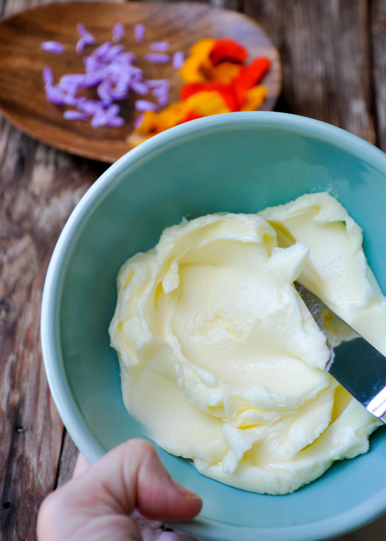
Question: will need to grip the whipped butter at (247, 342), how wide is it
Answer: 101 millimeters

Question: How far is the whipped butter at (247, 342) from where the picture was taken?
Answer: 232 millimeters

